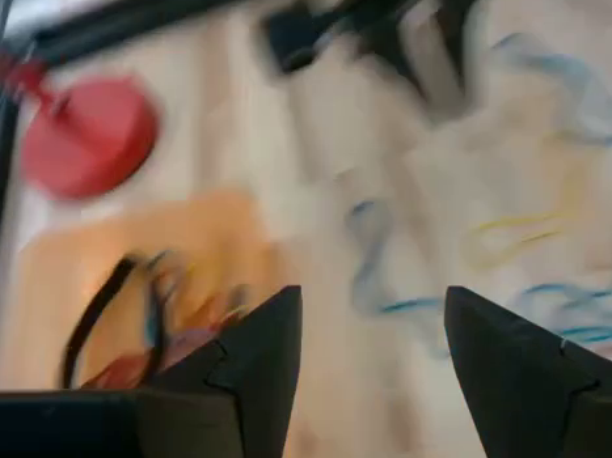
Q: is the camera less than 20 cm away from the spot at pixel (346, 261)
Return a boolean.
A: False
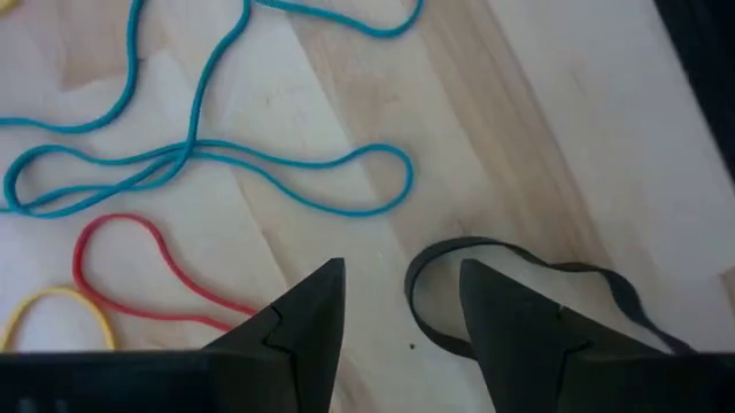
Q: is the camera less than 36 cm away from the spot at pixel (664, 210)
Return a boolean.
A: True
